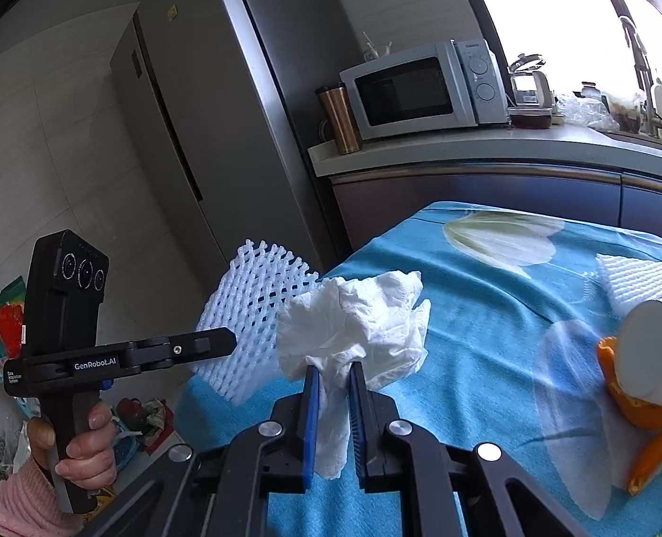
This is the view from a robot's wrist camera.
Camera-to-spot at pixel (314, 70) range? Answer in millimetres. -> Roughly 755 mm
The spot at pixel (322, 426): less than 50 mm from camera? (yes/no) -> No
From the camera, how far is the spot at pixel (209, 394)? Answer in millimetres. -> Roughly 229 mm
